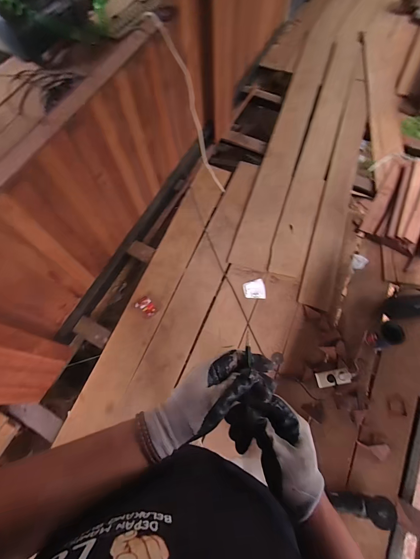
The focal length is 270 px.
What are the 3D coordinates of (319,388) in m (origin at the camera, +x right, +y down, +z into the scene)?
(0.472, 0.471, 1.184)

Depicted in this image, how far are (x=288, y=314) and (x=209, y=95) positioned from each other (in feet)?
4.102

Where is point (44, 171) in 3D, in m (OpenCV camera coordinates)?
(-0.506, -0.329, 0.839)

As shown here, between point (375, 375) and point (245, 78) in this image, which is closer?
point (375, 375)

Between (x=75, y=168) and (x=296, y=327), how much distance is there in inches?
44.94

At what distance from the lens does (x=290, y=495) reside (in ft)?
1.010

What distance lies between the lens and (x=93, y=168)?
3.308 ft

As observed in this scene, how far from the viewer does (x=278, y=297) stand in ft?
4.527

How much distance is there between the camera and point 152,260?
1466 mm

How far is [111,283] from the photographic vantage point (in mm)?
1510

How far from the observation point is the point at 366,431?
3.794ft

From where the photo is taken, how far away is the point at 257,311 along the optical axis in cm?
136.5

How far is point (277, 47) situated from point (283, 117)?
80.3 cm

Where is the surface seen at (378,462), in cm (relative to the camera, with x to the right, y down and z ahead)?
(66.2, 71.8, 107.7)

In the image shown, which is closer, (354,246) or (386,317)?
(386,317)

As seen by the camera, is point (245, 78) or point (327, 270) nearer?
point (327, 270)

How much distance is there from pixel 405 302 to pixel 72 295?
1569 millimetres

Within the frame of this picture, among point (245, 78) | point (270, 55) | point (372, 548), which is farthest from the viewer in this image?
point (270, 55)

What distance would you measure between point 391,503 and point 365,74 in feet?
8.527

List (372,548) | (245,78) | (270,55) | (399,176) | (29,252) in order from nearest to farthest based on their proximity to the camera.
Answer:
(29,252)
(372,548)
(399,176)
(245,78)
(270,55)

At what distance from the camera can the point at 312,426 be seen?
116.6 centimetres

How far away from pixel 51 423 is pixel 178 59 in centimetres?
166.9

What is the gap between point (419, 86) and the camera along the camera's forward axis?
193.2 cm
